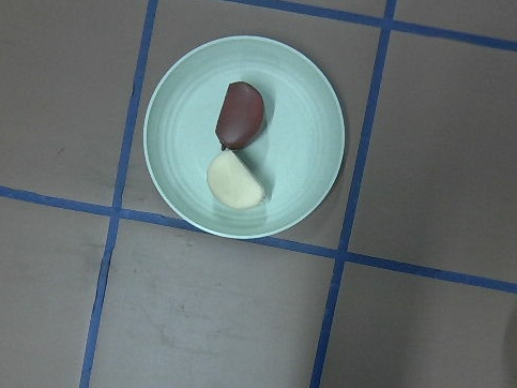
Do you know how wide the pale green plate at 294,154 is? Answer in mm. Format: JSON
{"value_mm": 200}
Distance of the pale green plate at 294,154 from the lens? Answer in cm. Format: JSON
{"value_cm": 51.3}
